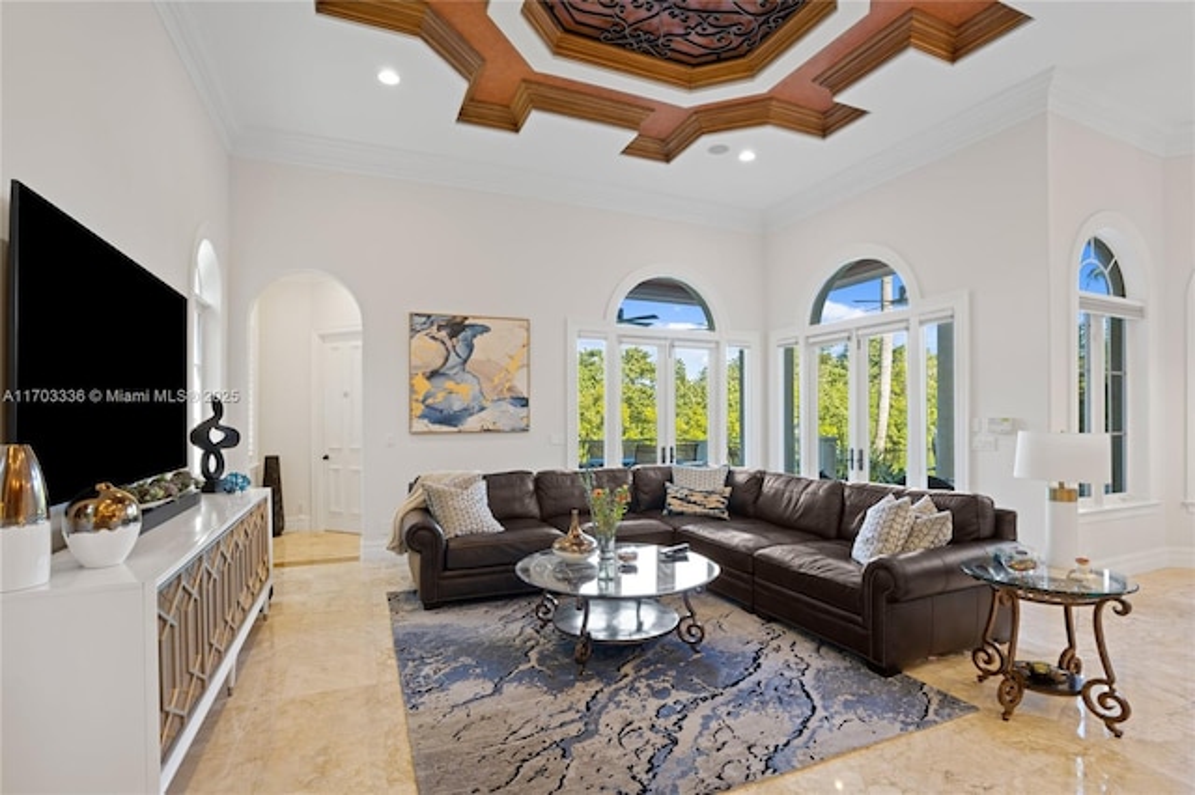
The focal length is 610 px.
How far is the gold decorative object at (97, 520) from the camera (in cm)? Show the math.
Edges: (102, 482), (102, 568)
Physical size ~ 27.9 cm
Size in pixels = 568 - 482 = 86 px
Distance = focal length * physical size / size in pixels = 610 * 27.9 / 86 = 197.9 cm
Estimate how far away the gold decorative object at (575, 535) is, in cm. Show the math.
Edges: (574, 509), (574, 562)
Physical size ~ 31.7 cm
Size in pixels = 562 - 509 = 53 px
Distance = focal length * physical size / size in pixels = 610 * 31.7 / 53 = 364.8 cm
